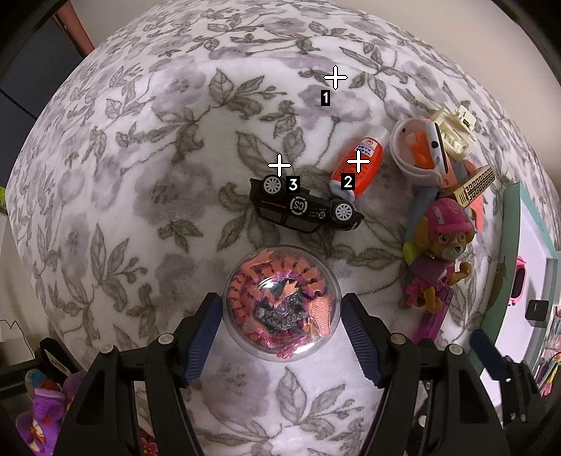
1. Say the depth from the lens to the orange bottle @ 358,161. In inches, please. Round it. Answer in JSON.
{"value_in": 5}
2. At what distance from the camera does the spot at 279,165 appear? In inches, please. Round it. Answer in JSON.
{"value_in": 6}
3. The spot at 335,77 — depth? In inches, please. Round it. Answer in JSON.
{"value_in": 6}
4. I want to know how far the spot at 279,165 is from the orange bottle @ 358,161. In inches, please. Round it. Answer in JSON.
{"value_in": 2}
